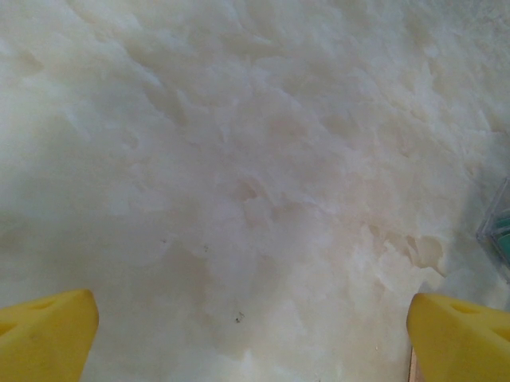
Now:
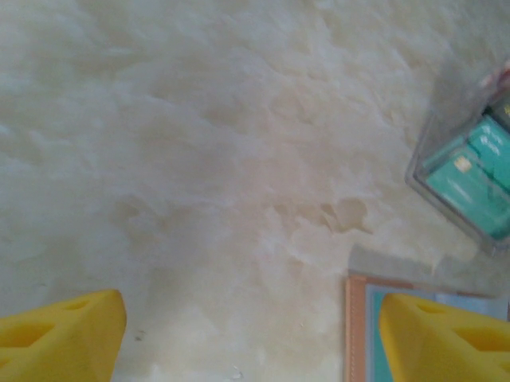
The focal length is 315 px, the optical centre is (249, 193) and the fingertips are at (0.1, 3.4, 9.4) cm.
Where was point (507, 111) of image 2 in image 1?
out of view
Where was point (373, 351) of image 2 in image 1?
out of view
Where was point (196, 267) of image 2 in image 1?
[297, 263]
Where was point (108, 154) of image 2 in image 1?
[239, 133]
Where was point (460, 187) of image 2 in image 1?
out of view
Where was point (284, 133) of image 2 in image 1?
[385, 159]
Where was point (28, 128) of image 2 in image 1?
[177, 87]
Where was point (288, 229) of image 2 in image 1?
[378, 251]
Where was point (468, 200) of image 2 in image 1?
out of view
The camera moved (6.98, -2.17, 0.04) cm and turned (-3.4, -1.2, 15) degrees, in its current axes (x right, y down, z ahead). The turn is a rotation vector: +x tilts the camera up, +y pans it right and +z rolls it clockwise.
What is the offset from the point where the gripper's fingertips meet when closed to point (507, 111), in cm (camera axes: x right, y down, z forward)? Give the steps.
In image 1: out of view, so can't triangulate
Depth by eye ≈ 24.0 cm
Right of the camera ≈ 19.9 cm
Down from the camera ≈ -6.3 cm
Offset = (right, down, depth) - fingertips = (19.9, -6.3, 24.0) - (0.1, 3.4, 9.4) = (19.8, -9.7, 14.6) cm
If I closed now, would that point be between the fingertips? no
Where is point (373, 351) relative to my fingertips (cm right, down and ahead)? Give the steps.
In image 1: out of view, so can't triangulate
Depth by eye ≈ 19.8 cm
Right of the camera ≈ 7.9 cm
Down from the camera ≈ 10.1 cm
Offset = (right, down, depth) - fingertips = (7.9, 10.1, 19.8) - (0.1, 3.4, 9.4) = (7.8, 6.7, 10.4) cm
If I closed now, would that point be between the fingertips? no
